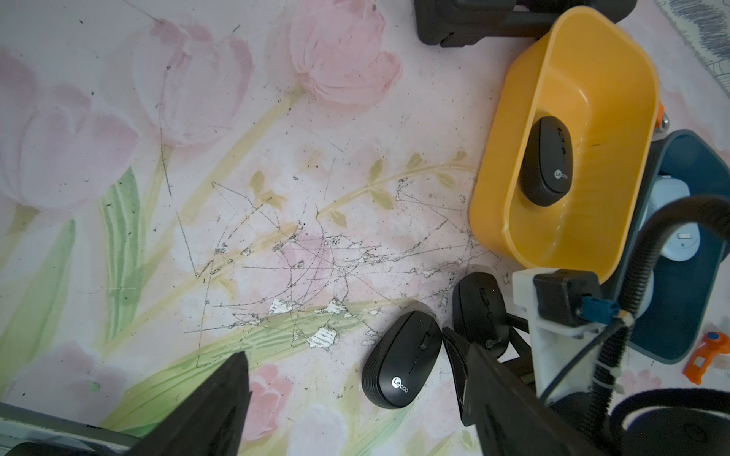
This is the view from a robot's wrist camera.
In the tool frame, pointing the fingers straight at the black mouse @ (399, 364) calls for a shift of 37 millimeters right and 136 millimeters down.
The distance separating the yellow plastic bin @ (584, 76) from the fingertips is 406 millimeters.
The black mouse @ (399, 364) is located 172 millimeters from the end effector's fingertips.
